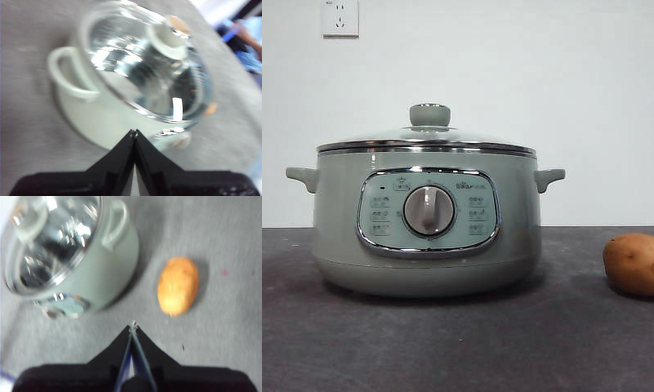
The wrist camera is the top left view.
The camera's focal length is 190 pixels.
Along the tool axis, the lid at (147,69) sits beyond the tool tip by 29.8 centimetres.
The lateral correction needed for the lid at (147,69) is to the right.
